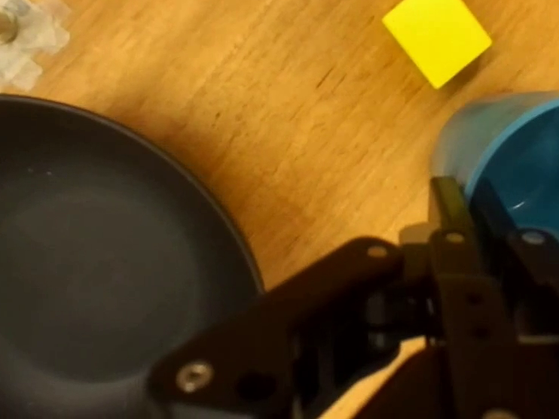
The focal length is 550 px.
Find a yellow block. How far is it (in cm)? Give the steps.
Pixel: (432, 22)
Edges: (408, 53), (466, 7)
Size in pixels = √((466 − 408)² + (53 − 7)²) = 74 px
True size ≈ 2.8 cm
Distance from the camera = focal length × true size ÷ size in pixels = 550 × 2.8 ÷ 74 = 20.8 cm
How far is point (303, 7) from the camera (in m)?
0.233
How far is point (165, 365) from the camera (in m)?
0.088
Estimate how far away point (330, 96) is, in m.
0.239
